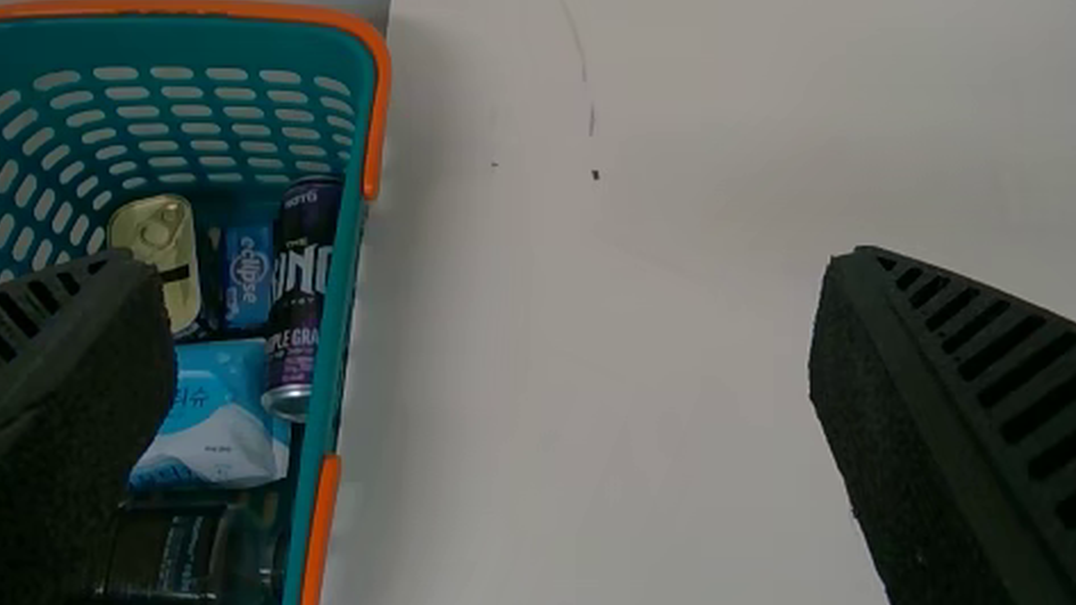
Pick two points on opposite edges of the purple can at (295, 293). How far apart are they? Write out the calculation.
Actual size ~ 15.5 cm
Edge pixels: (277, 413), (313, 179)
Apparent size = sqrt((313 - 277)**2 + (413 - 179)**2) = 237 px
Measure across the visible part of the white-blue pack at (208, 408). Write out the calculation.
Actual size ~ 8.6 cm
Edge pixels: (207, 345), (211, 486)
Apparent size = sqrt((211 - 207)**2 + (486 - 345)**2) = 141 px
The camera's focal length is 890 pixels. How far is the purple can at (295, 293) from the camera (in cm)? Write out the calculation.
Depth = focal length * actual size / apparent size = 890 * 15.5 / 237 = 58.2 cm
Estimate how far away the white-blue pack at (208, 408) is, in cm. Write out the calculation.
Depth = focal length * actual size / apparent size = 890 * 8.6 / 141 = 54.3 cm
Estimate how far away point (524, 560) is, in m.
0.412
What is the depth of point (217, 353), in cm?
55.8
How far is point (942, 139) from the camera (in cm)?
51.9
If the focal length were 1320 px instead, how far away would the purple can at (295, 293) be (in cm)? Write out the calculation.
Depth = focal length * actual size / apparent size = 1320 * 15.5 / 237 = 86.3 cm
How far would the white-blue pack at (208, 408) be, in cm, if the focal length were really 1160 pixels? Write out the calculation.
Depth = focal length * actual size / apparent size = 1160 * 8.6 / 141 = 70.8 cm
